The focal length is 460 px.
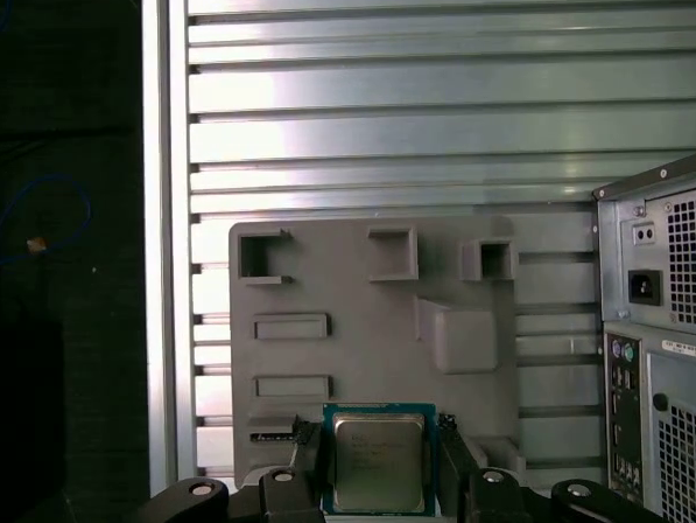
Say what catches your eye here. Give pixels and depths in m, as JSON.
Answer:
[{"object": "cpu", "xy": [378, 472], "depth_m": 0.149}, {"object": "grey fixture plate", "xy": [364, 349], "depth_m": 0.353}]

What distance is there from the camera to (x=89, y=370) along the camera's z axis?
121.6 centimetres

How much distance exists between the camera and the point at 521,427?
355 mm

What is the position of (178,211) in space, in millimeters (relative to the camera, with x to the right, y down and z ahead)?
(-134, -39, 365)

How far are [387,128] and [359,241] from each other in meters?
0.09

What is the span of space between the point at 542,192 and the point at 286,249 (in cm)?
20.5

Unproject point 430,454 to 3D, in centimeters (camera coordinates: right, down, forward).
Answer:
(2.7, 6.3, 15.0)

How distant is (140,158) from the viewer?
1.23 metres

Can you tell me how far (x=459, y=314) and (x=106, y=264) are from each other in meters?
1.23

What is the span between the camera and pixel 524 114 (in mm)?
361

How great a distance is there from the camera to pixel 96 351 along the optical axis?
121.8 centimetres

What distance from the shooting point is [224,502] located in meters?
0.10

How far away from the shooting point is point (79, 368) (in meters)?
1.22

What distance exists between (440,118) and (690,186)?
0.17m

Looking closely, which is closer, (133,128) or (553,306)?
(553,306)

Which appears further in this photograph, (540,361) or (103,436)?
(103,436)

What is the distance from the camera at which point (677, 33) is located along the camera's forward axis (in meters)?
0.36

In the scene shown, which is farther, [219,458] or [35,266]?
[35,266]
